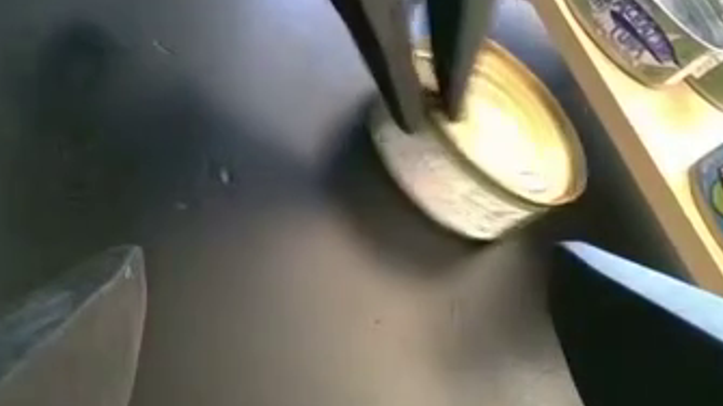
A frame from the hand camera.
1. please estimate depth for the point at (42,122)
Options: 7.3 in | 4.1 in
7.3 in
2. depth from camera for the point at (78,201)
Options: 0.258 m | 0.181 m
0.181 m
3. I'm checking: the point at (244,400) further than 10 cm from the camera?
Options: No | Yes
Yes
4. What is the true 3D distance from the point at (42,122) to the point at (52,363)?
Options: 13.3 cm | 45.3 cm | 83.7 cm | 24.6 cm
13.3 cm
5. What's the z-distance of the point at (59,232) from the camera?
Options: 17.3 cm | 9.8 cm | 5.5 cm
17.3 cm
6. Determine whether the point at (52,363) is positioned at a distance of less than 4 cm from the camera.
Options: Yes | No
No
